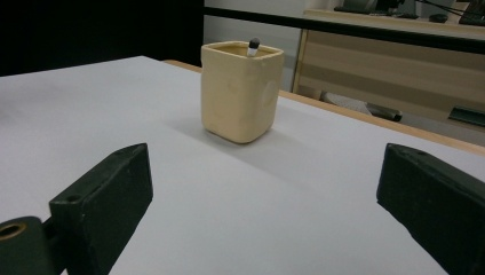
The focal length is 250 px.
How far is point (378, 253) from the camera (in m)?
0.19
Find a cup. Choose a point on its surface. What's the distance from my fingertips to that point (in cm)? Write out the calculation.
Where the fingertips would meet: pixel (261, 151), depth ≈ 11.2 cm
Cup: pixel (241, 77), depth ≈ 26.7 cm
Forward = object depth - fingertip depth = 26.7 - 11.2 = 15.5 cm
Right of the fingertips ≈ -0.9 cm
Down from the fingertips ≈ -7.1 cm
Total distance = √(forward² + right² + down²) = √(15.5² + (-0.9)² + (-7.1)²) = 17.1 cm
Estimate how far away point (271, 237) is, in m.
0.20
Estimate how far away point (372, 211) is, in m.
0.23
